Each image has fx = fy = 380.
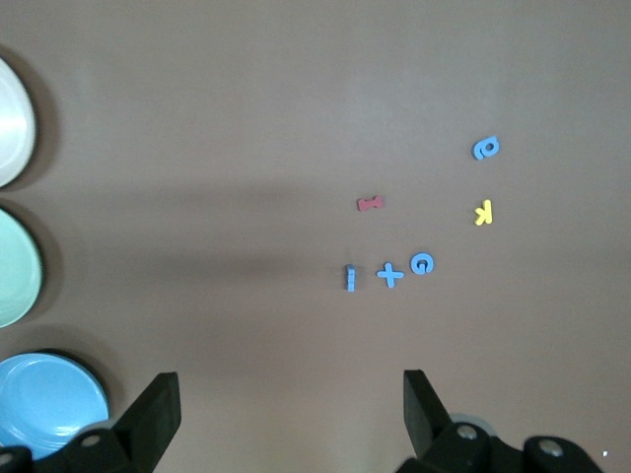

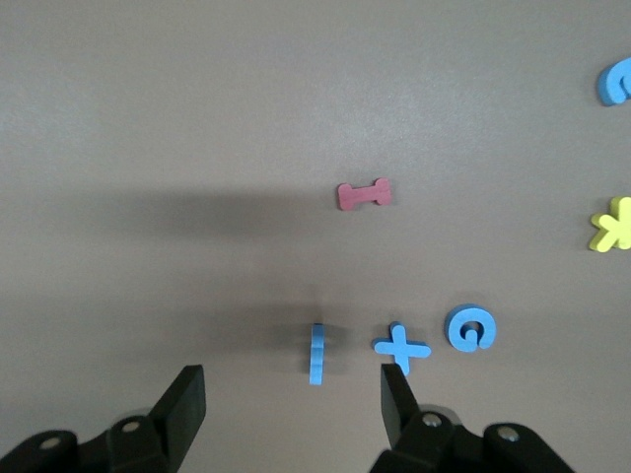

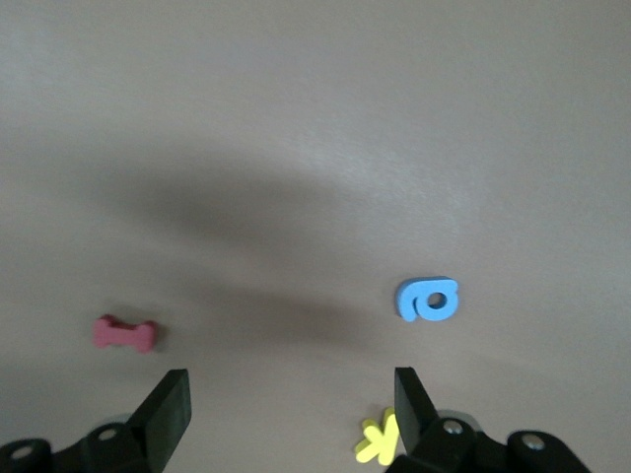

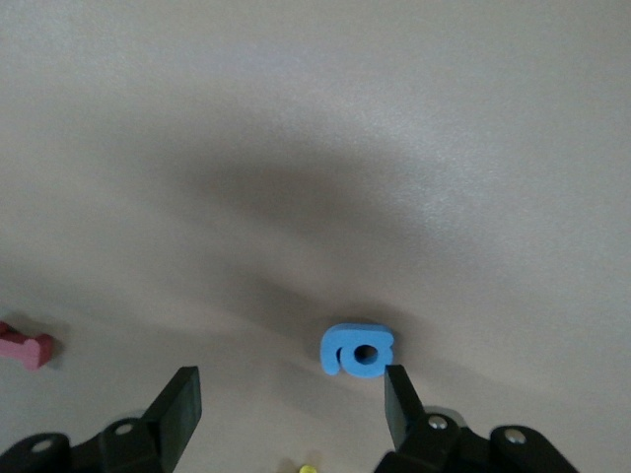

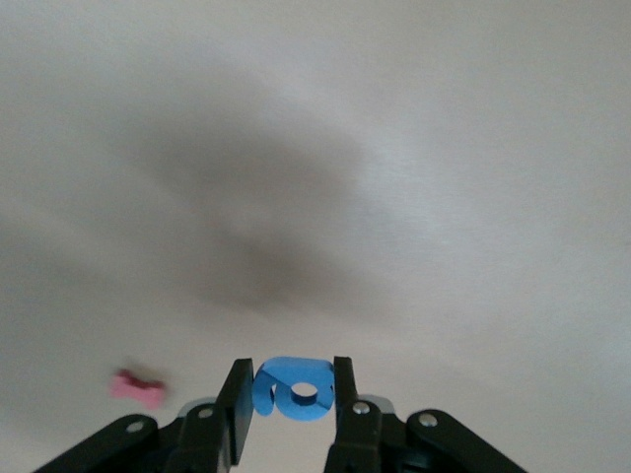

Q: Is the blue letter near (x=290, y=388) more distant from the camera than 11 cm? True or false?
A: true
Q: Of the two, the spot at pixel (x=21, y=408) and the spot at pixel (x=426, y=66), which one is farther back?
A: The more distant is the spot at pixel (x=21, y=408).
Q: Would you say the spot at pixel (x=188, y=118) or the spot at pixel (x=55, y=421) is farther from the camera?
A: I think the spot at pixel (x=55, y=421).
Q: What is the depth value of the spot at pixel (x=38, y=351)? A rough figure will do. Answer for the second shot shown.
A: Maybe 27 cm.
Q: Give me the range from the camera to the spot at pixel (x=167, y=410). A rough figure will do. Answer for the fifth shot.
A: 25 cm, roughly.
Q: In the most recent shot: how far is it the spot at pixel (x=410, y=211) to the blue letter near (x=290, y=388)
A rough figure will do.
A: Around 12 cm.
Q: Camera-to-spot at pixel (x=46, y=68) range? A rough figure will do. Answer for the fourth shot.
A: Its depth is about 17 cm.
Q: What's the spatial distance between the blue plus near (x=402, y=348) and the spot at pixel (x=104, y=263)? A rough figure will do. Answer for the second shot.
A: It comes to 21 cm.
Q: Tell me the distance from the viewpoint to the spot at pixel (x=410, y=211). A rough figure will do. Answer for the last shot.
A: 22 cm from the camera.
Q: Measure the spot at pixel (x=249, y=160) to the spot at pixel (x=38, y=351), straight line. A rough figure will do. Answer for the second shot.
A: They're about 20 cm apart.
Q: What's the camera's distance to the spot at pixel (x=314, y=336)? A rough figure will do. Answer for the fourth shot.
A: 18 cm.
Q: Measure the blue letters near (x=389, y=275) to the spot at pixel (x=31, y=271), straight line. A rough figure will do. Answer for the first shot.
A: They're about 52 cm apart.
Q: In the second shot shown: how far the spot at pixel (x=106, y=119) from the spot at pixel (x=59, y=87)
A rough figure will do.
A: About 3 cm, straight-line.
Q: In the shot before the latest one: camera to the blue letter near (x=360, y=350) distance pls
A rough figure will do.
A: The blue letter near (x=360, y=350) sits about 18 cm away.
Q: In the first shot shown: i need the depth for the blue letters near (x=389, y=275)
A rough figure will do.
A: Roughly 55 cm from the viewpoint.
